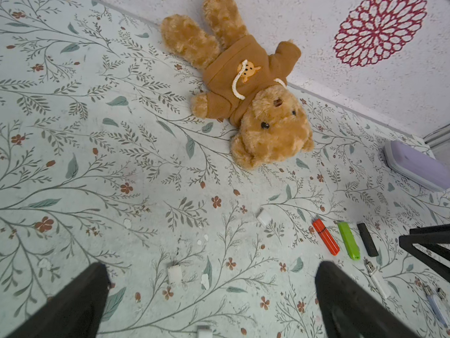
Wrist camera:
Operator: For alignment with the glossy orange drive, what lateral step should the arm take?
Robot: right by 16.9cm
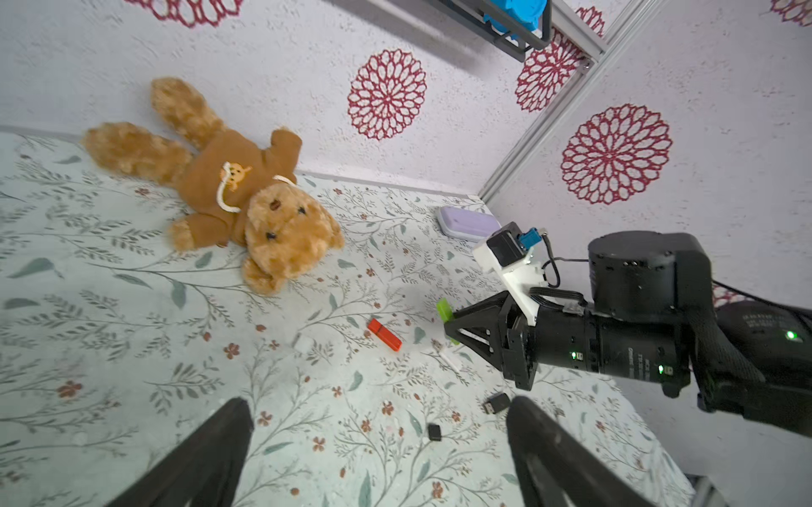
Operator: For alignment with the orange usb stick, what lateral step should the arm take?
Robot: left by 1.4cm
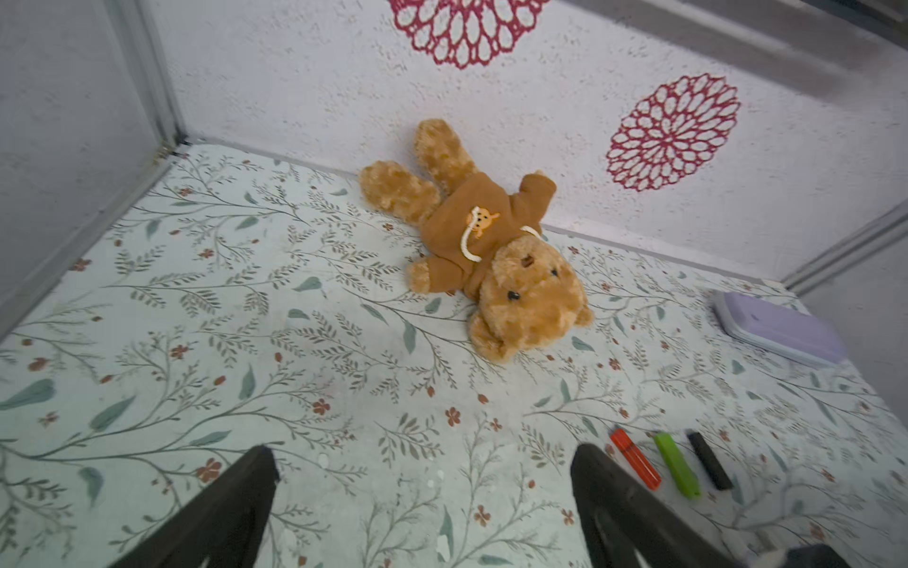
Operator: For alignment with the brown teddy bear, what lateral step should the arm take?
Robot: right by 7.2cm
